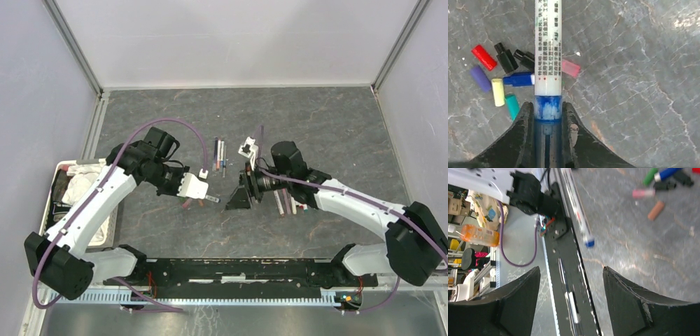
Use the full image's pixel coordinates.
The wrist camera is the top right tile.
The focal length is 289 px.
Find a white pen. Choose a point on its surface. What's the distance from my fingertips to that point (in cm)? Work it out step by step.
Where the fingertips would meet: pixel (549, 108), depth ≈ 14.9 cm
White pen: pixel (546, 11), depth ≈ 11.5 cm
Ahead = object depth − fingertip depth = 11.5 − 14.9 = -3.4 cm
Right of the fingertips ≈ -0.1 cm
Down from the fingertips ≈ -4.3 cm
Distance = √(ahead² + right² + down²) = √((-3.4)² + (-0.1)² + (-4.3)²) = 5.5 cm
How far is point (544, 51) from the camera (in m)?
0.12
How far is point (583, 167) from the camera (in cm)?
7.1
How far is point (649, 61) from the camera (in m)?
0.29
